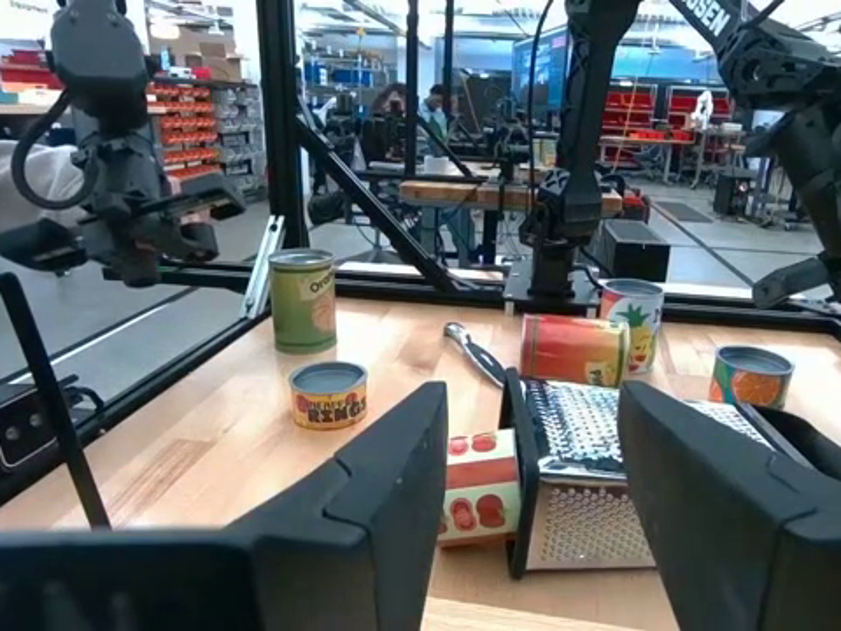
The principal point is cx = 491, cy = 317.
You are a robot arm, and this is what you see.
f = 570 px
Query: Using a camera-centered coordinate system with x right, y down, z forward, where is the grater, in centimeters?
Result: (4.9, 11.5, 30.9)
